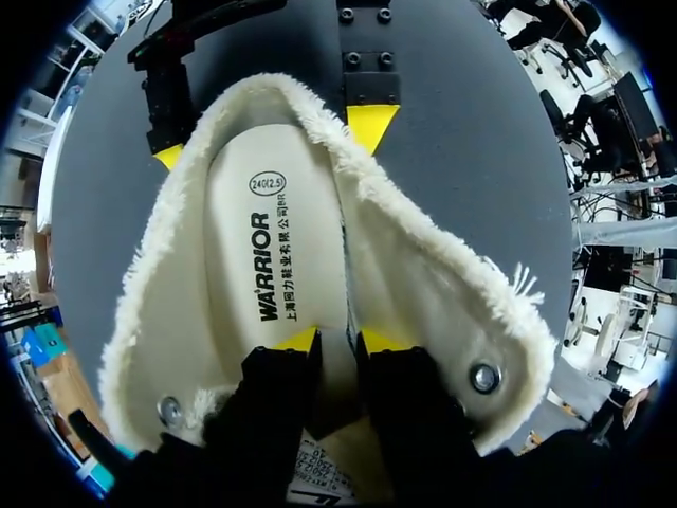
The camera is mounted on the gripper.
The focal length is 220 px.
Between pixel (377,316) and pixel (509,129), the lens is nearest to pixel (377,316).
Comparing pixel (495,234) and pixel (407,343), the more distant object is pixel (495,234).
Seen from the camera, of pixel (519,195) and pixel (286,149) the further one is pixel (519,195).
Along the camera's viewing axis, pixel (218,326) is 9.6 cm out.
